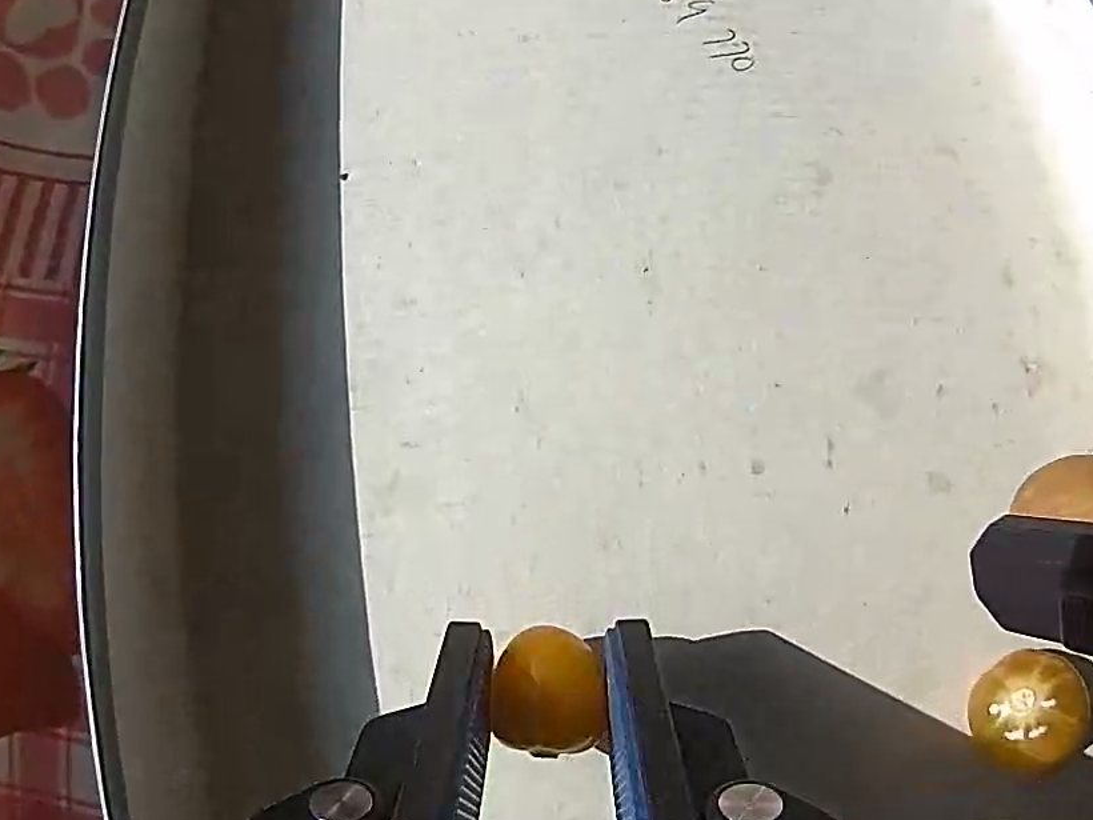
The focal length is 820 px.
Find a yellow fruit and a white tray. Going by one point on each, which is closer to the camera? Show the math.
Yellow fruit: at (544, 688), depth ≈ 11.1 cm
White tray: at (508, 286), depth ≈ 15.3 cm
Comparison: 11.1 < 15.3
Closer to the camera: yellow fruit
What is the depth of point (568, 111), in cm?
16.0
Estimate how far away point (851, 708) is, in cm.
13.9
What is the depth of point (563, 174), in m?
0.157
